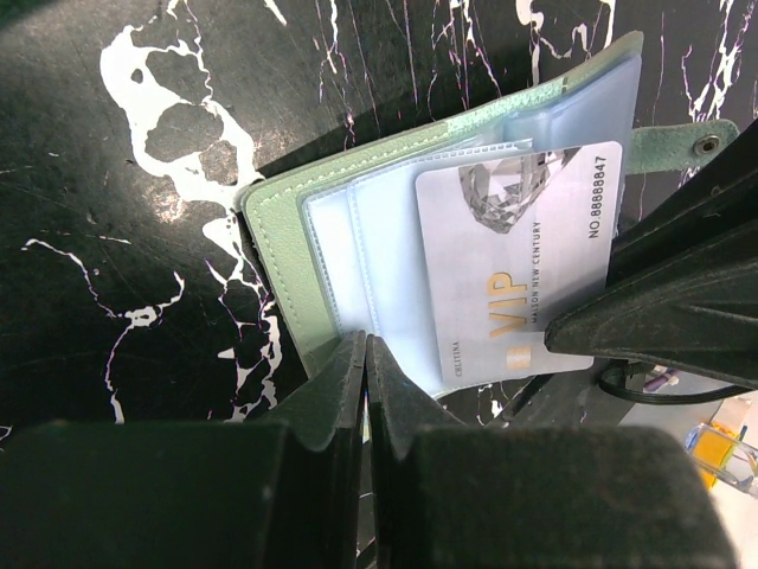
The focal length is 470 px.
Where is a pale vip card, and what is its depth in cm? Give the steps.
Position in the image: (516, 230)
Endpoints: (428, 279), (609, 253)
Span in the image = √((609 - 428)² + (279 - 253)²) = 183 px
True span ≈ 5.3 cm
Distance from the camera = focal length · true span / span in the image = 470 · 5.3 / 183 = 13.6 cm
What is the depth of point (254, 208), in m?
0.114
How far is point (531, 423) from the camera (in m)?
0.277
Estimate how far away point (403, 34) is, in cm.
12.9
